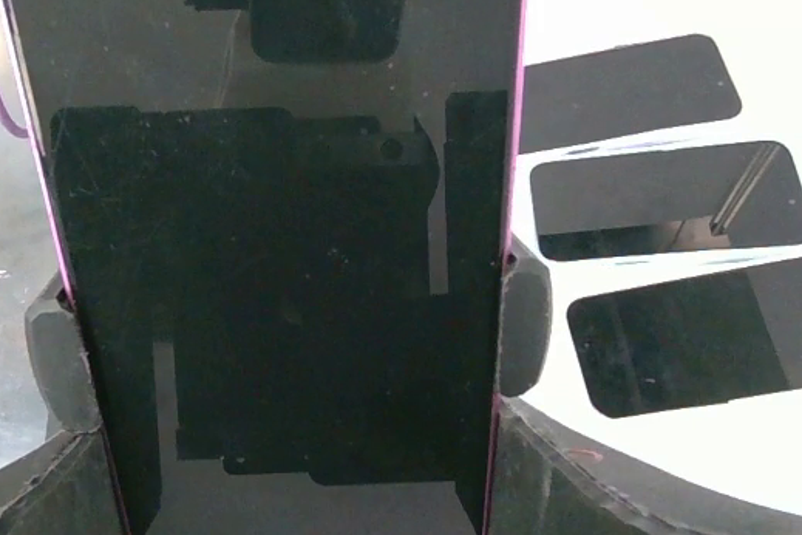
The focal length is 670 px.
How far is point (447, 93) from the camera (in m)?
0.097
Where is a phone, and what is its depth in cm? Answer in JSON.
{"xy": [269, 74], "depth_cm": 9.5}
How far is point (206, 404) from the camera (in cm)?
11.7
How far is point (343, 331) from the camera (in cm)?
11.1
